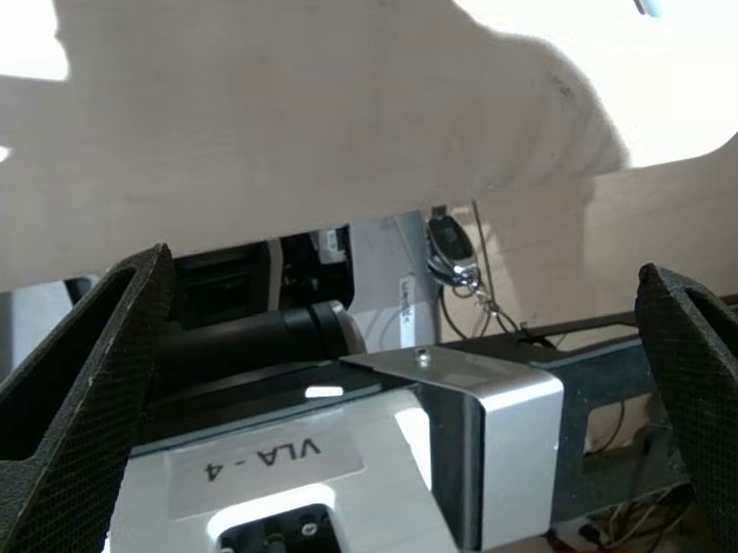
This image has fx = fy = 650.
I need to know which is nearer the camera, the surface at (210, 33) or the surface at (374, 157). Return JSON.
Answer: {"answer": "surface at (210, 33)"}
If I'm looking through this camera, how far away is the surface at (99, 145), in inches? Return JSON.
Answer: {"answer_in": 5.5}
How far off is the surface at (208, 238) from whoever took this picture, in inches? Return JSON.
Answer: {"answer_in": 6.4}
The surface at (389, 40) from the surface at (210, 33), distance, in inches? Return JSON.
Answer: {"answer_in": 1.6}
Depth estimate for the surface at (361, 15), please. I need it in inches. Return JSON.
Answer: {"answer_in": 5.7}
